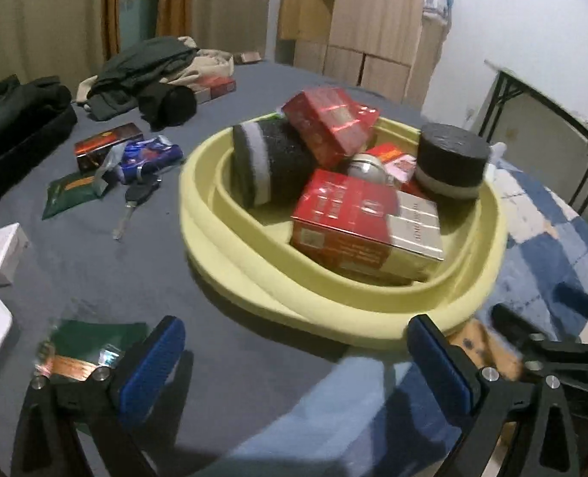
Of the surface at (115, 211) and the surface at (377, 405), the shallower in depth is the surface at (377, 405).
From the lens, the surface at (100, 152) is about 22.7 cm away.
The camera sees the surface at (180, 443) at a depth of 9.4 cm.
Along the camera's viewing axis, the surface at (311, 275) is 13.9 cm out.
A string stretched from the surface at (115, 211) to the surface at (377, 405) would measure 25.1 cm.
